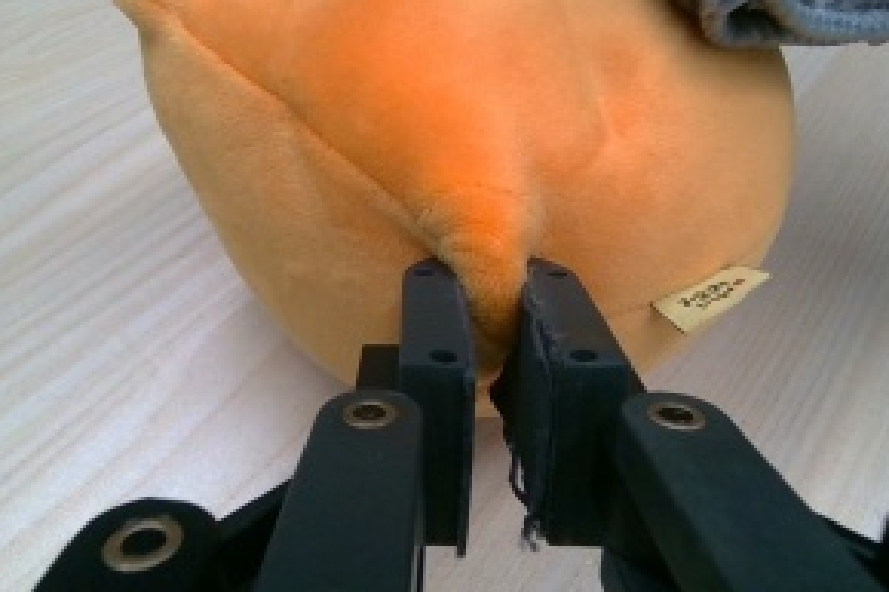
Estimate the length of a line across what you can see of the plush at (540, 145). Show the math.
Real size ≈ 10.7 cm
Edge pixels: (173, 145), (792, 145)
Size in pixels = 792 - 173 = 619 px
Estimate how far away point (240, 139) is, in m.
0.100
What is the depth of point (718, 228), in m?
0.103
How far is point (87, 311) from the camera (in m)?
0.182
